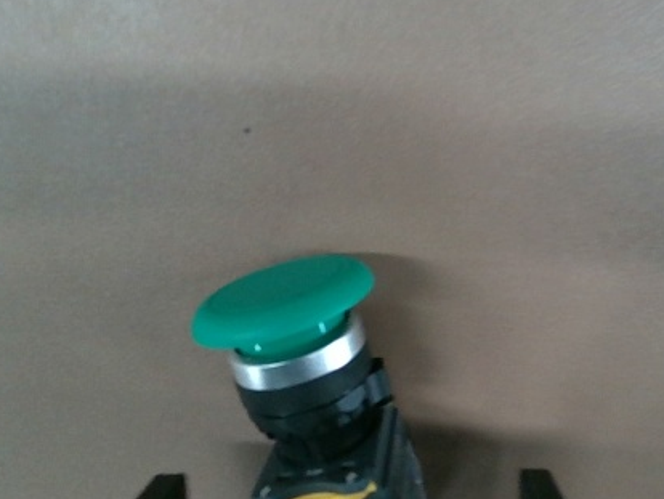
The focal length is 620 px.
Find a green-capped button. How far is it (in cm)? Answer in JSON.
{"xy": [278, 313], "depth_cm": 12.4}
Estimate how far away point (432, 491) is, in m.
0.165
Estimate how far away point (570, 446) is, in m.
0.157
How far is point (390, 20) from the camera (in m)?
0.131
